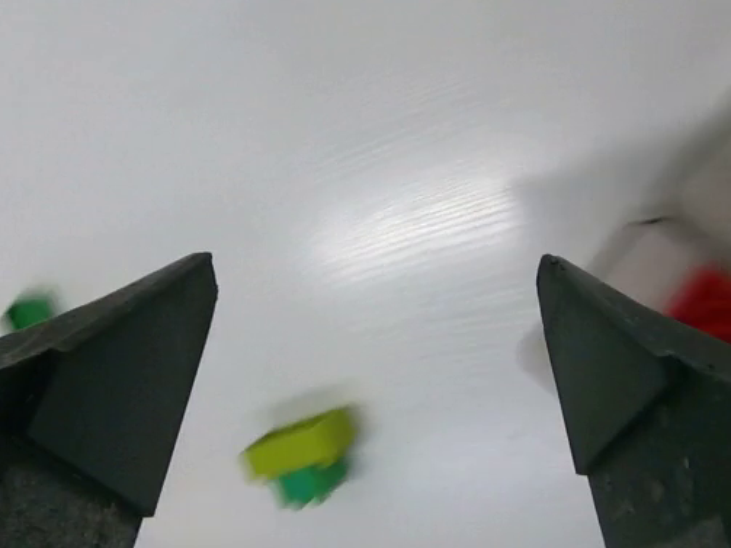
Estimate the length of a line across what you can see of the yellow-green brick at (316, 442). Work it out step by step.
Real span ≈ 6.6 cm
Endpoints: (249, 466), (355, 429)
Span in pixels = sqrt((355 - 249)^2 + (466 - 429)^2) = 112 px
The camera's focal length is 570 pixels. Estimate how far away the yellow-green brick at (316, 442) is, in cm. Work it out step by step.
Depth = focal length * real span / span in pixels = 570 * 6.6 / 112 = 33.6 cm
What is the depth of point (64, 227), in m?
0.44
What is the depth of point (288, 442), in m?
0.33
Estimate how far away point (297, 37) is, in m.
0.34
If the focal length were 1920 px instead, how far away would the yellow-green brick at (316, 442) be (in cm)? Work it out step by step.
Depth = focal length * real span / span in pixels = 1920 * 6.6 / 112 = 113.1 cm
